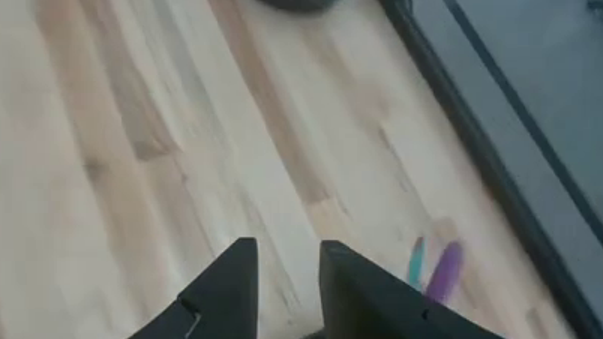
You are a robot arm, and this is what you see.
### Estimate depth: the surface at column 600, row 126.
about 2280 millimeters

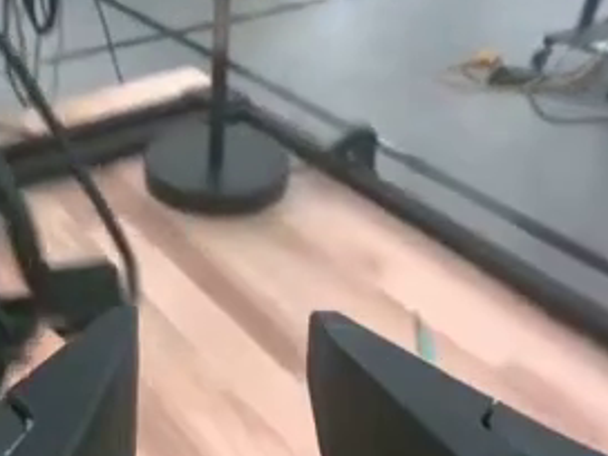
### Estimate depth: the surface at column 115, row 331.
about 92 millimeters

